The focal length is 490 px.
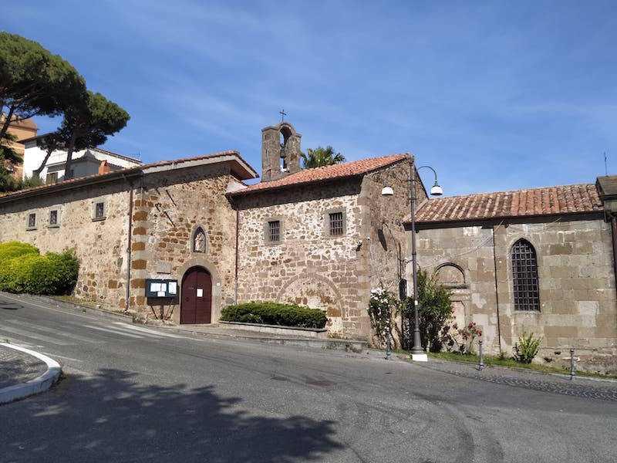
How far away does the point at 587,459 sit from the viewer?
5.54 m

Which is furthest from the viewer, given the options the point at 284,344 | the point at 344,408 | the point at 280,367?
the point at 284,344

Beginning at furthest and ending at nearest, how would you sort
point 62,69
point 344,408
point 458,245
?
1. point 62,69
2. point 458,245
3. point 344,408

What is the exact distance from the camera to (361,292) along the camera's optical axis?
16.6 m

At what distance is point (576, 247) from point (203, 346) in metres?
12.3

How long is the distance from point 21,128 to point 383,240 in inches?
1998

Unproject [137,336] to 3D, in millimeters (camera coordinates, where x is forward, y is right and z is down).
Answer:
(13352, -4652, 2867)

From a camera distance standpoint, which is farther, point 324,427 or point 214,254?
point 214,254

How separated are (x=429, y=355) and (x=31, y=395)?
1221 centimetres

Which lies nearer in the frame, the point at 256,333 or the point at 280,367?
the point at 280,367

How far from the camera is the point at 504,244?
56.5ft

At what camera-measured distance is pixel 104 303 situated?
57.1 feet

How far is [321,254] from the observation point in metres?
17.8

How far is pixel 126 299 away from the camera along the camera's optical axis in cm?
1680

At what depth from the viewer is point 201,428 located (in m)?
5.91

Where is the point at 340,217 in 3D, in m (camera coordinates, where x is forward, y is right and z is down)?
(17.59, 1.15, -0.48)

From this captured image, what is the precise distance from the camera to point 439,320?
698 inches

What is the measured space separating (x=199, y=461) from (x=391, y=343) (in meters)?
13.4

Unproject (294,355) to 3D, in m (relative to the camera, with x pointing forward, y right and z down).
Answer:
(12.72, -0.37, 3.21)

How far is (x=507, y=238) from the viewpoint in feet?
56.4

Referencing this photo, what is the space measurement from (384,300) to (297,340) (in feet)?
11.1

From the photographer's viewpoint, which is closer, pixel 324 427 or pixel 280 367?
pixel 324 427

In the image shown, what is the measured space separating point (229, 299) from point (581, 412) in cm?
1410
